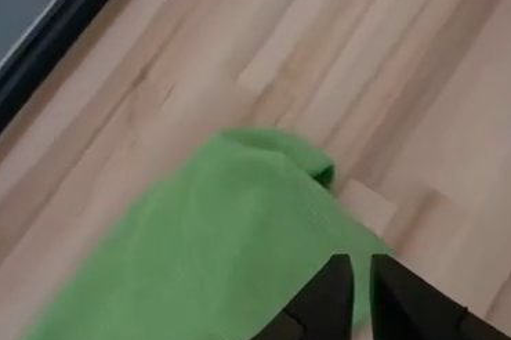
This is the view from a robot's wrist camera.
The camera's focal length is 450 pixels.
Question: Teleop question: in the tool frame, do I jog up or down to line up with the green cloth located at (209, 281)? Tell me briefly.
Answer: Move the gripper down.

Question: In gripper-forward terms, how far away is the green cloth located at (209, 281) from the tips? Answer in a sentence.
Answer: The forward distance from the fingertips along the gripper's pointing direction to the green cloth located at (209, 281) is 15.1 cm.

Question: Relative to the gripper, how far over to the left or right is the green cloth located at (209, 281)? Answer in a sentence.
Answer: To be in line with the green cloth located at (209, 281), the fingertips should slide 8.2 cm to the left.

